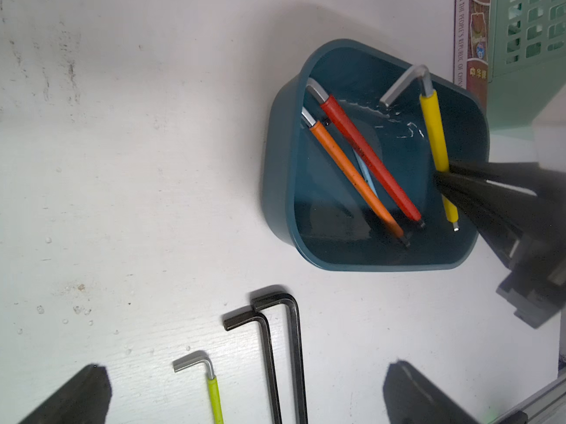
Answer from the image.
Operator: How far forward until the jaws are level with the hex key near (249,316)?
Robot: Around 14 centimeters to go.
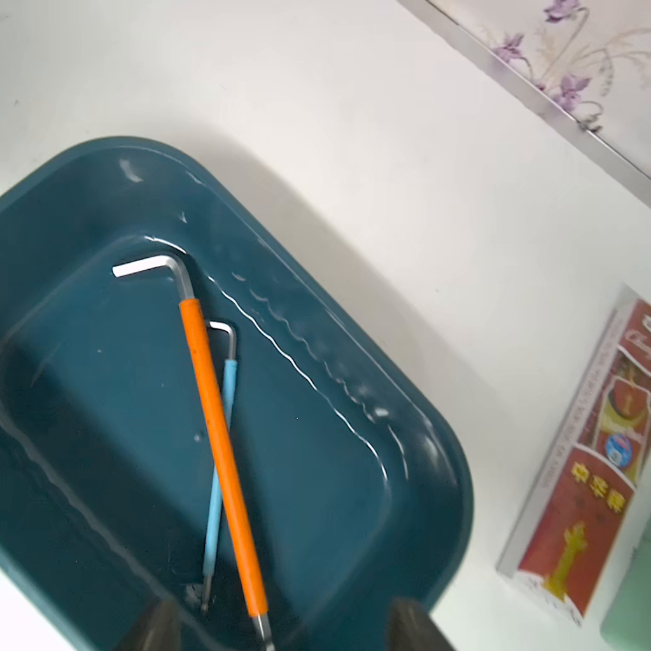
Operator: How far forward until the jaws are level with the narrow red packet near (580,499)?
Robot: Around 14 centimeters to go.
